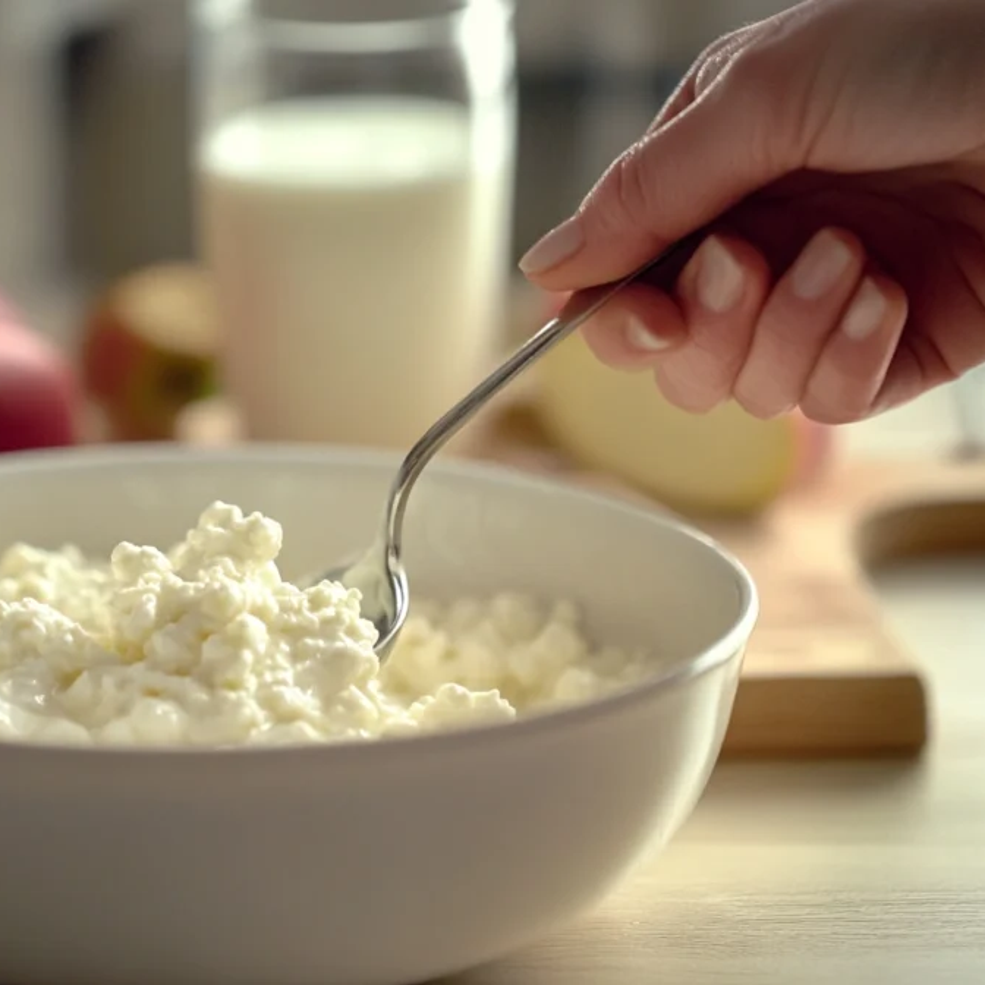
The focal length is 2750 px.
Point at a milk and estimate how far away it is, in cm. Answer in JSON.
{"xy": [353, 260], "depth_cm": 66.0}
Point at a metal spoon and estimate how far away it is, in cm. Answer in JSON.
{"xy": [386, 547], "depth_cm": 48.2}
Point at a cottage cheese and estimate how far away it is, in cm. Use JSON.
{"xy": [160, 653], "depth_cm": 41.6}
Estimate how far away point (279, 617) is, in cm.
42.6
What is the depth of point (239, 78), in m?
0.673
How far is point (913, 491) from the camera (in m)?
0.640
